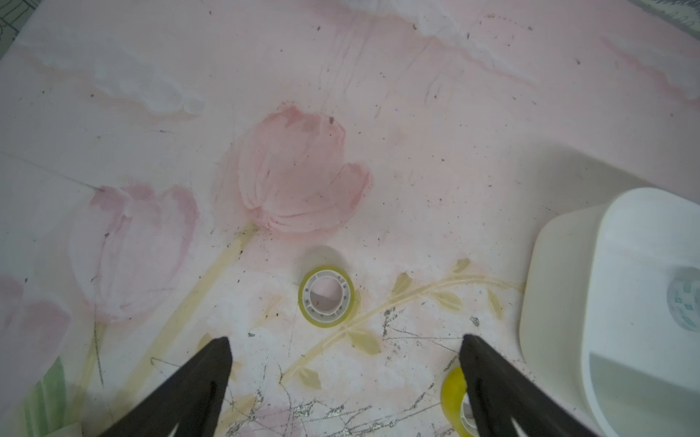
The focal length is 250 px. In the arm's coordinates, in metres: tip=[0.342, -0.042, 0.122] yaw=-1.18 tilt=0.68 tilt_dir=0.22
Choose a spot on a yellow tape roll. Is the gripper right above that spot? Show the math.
Yellow tape roll: pixel (322, 316)
Where the gripper would land: (329, 308)
Offset right in the picture ≈ -0.005 m
Offset up in the picture ≈ -0.005 m
Picture right, in the arm's axes = (cos(yaw), sin(yaw)) = (cos(-1.18), sin(-1.18)) = (0.381, -0.925)
Picture up, in the arm's axes = (-sin(yaw), cos(yaw)) = (0.925, 0.381)
Move = offset right * picture right + offset up * picture up = -0.005 * (0.381, -0.925) + (-0.005) * (0.925, 0.381) = (-0.007, 0.003) m
Target = tip + move = (0.342, -0.042) + (-0.007, 0.003) = (0.335, -0.039) m
Distance to move = sqrt((-0.007)^2 + 0.003^2) = 0.008 m
Lined up (within 0.02 m)? 0.008 < 0.02, so yes
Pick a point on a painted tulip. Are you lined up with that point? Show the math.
Painted tulip: pixel (129, 241)
Where the gripper would land: (329, 308)
Offset right in the picture ≈ -0.152 m
Offset up in the picture ≈ 0.048 m
Picture right, in the arm's axes = (cos(yaw), sin(yaw)) = (cos(-1.18), sin(-1.18)) = (0.381, -0.925)
Picture up, in the arm's axes = (-sin(yaw), cos(yaw)) = (0.925, 0.381)
Move = offset right * picture right + offset up * picture up = -0.152 * (0.381, -0.925) + 0.048 * (0.925, 0.381) = (-0.014, 0.159) m
Target = tip + move = (0.342, -0.042) + (-0.014, 0.159) = (0.328, 0.117) m
Distance to move = sqrt((-0.014)^2 + 0.159^2) = 0.160 m
Lined up (within 0.02 m)? 0.160 >= 0.02, so no
